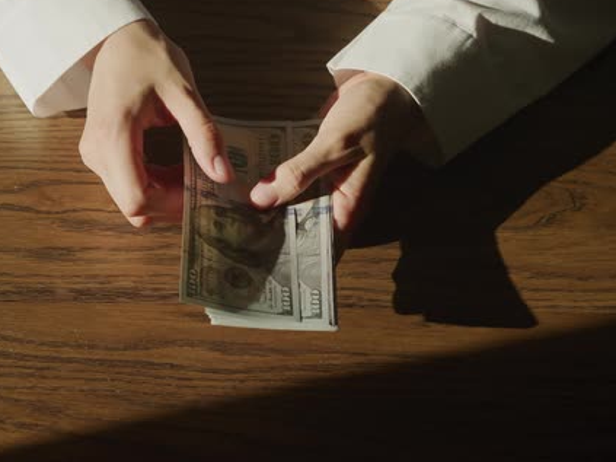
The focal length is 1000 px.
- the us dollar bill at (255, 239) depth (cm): 63
